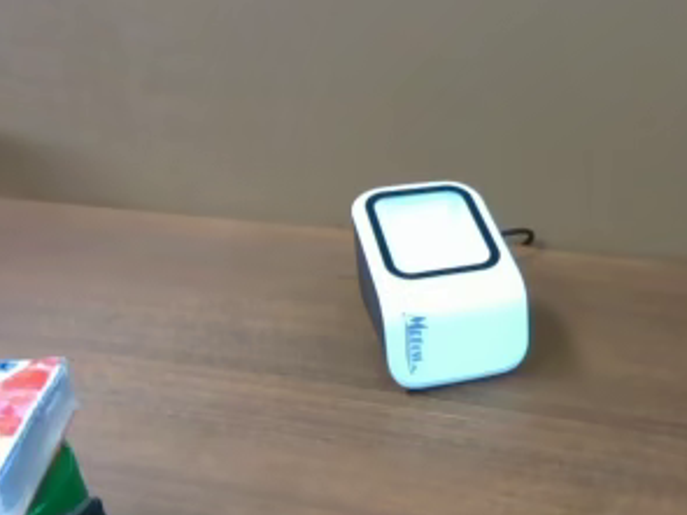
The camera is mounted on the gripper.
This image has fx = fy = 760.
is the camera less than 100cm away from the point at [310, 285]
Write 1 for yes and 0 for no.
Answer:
1
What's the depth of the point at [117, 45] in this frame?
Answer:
69.7cm
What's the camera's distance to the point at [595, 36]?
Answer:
53.6cm
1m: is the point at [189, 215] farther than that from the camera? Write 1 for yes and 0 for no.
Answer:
0
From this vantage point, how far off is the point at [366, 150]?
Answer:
64.8cm
